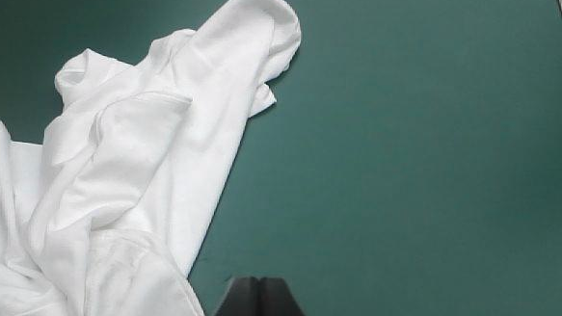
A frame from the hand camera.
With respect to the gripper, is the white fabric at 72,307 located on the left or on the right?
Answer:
Left.
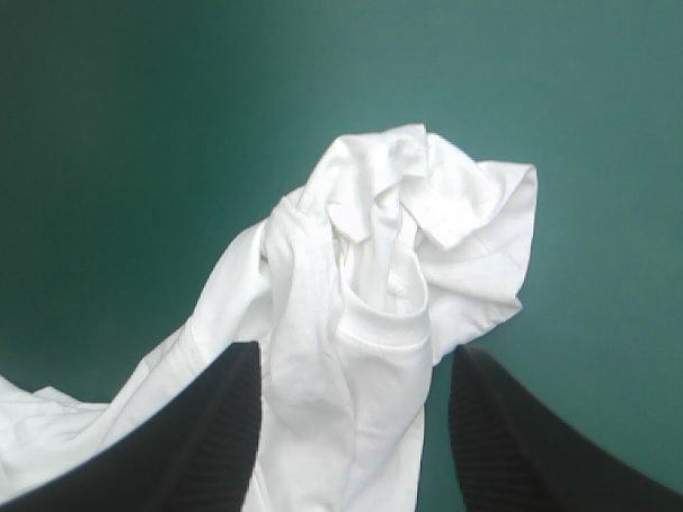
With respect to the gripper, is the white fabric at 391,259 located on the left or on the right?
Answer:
Right.
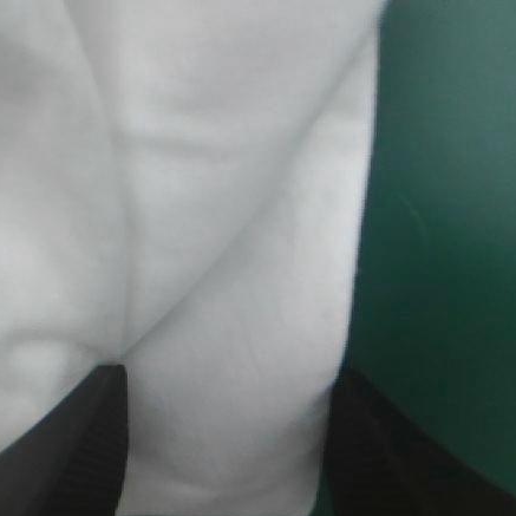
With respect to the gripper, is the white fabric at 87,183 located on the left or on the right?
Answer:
Left.
